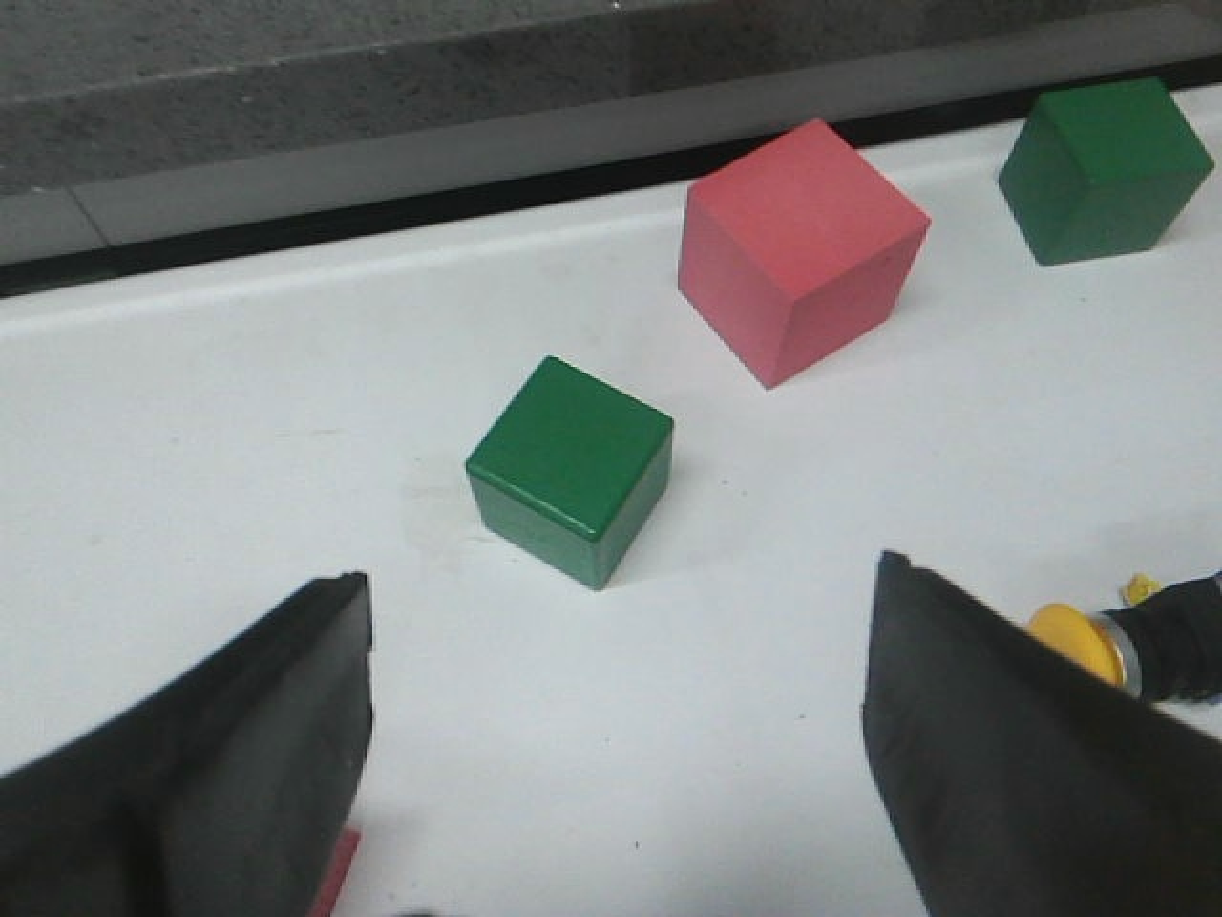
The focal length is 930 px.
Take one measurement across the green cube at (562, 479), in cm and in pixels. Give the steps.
Real size ≈ 6.1 cm
Opposite edges: (524, 546), (615, 389)
Size in pixels = √((615 - 524)² + (546 - 389)²) = 181 px
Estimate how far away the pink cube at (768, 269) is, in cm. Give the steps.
Real size ≈ 8.1 cm
Opposite edges: (709, 323), (877, 173)
Size in pixels = √((877 - 709)² + (323 - 173)²) = 225 px
Distance from the camera = focal length · real size / size in pixels = 930 · 8.1 / 225 = 33.5 cm
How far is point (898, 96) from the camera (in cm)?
39.3
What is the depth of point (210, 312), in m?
0.377
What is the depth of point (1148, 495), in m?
0.332
